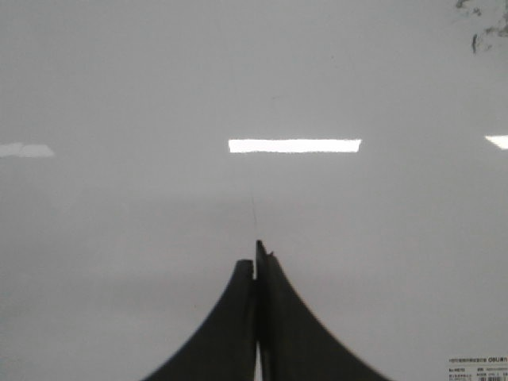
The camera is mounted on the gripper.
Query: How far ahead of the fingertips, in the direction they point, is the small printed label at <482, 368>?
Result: Roughly 0.143 m
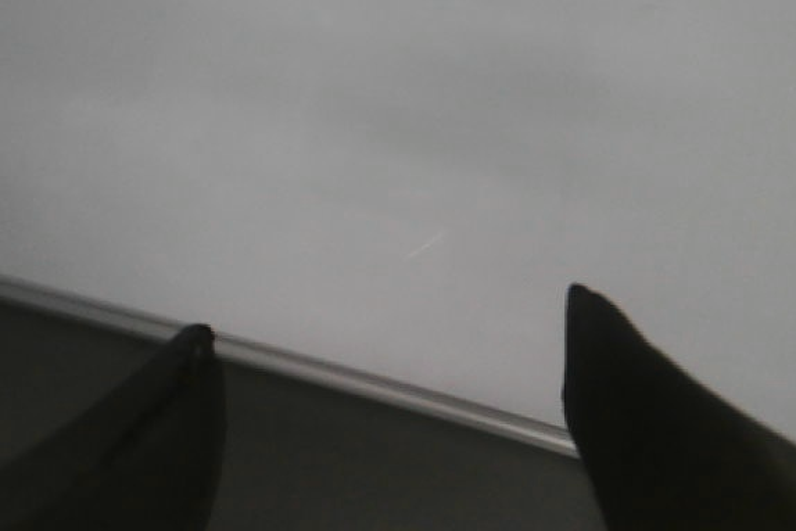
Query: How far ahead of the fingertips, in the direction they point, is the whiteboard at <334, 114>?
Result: Roughly 0.266 m
